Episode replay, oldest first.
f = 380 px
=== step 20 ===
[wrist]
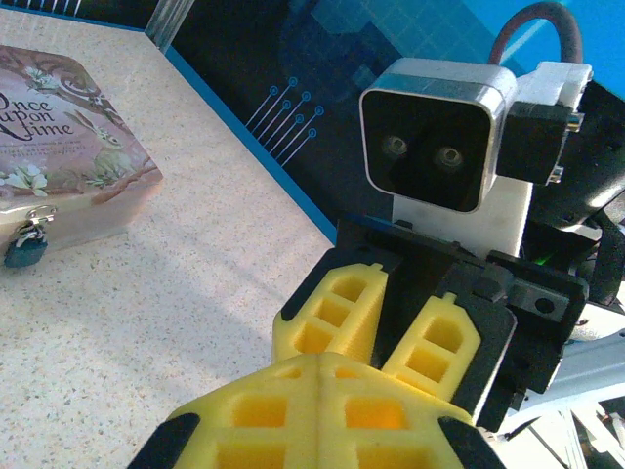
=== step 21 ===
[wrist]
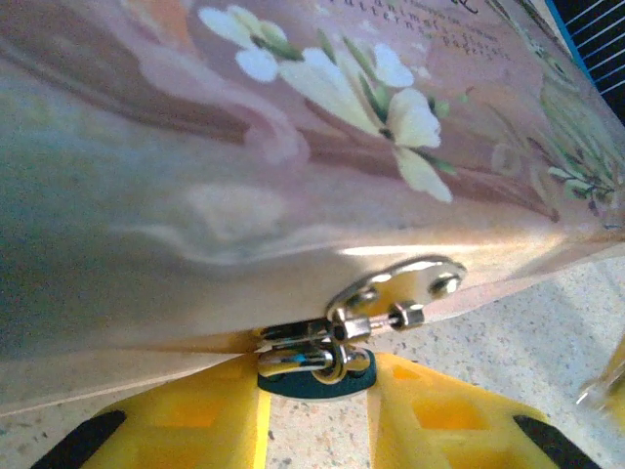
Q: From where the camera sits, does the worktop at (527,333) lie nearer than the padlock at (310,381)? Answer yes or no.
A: no
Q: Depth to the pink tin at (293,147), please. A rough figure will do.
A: 6 cm
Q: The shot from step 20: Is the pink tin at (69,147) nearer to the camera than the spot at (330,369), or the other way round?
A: the spot at (330,369)
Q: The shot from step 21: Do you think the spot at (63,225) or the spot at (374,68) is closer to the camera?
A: the spot at (63,225)
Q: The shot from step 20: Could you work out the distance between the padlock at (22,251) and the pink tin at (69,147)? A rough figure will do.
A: 10 cm
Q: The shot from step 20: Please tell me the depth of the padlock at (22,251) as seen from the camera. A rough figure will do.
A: 30 cm
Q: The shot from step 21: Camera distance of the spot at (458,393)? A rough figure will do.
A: 7 cm
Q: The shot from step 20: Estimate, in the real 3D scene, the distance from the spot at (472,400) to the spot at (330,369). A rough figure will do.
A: 4 cm
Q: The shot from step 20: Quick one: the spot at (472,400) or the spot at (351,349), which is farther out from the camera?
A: the spot at (351,349)
